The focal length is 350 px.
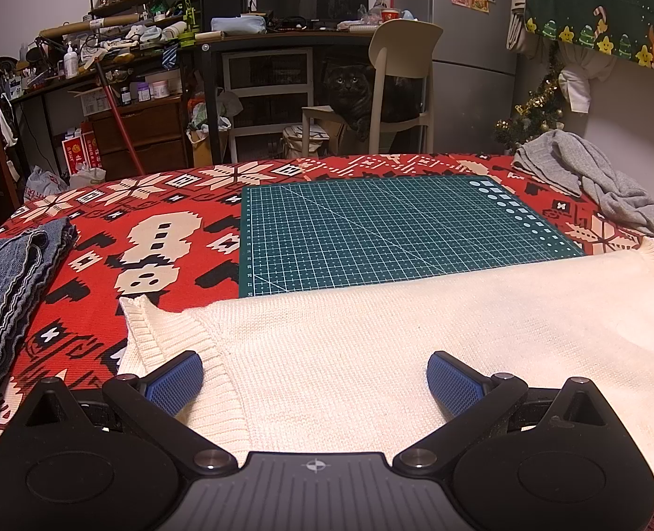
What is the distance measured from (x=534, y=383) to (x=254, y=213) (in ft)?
0.827

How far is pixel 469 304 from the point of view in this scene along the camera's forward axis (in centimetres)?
18.2

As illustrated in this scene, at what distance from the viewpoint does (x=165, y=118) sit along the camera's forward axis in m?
1.362

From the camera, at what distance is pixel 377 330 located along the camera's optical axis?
0.169 metres

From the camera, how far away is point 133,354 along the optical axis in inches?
5.92

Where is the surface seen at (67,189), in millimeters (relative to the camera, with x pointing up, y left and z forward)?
(426, 1394, 1477)

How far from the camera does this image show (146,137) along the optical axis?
4.515 feet

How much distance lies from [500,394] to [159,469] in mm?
87

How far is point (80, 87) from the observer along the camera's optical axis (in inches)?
48.14

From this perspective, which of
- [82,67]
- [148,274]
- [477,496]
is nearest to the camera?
[477,496]

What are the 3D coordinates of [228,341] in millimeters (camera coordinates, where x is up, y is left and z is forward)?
(-36, 47, 159)

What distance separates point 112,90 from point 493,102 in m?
1.808

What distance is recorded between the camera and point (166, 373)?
10.7 centimetres

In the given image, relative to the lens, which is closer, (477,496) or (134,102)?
(477,496)

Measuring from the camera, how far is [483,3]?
1.119 m

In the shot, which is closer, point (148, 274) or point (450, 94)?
point (148, 274)

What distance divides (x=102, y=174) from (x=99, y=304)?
1.601 meters

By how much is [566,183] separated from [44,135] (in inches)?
95.74

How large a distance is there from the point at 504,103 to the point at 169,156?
1.630 metres

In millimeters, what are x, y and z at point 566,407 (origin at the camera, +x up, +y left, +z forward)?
(-38, -66, 74)

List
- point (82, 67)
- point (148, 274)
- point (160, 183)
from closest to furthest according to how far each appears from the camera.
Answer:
point (148, 274) → point (160, 183) → point (82, 67)

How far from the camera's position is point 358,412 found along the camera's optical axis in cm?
13.1

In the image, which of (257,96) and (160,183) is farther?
(257,96)
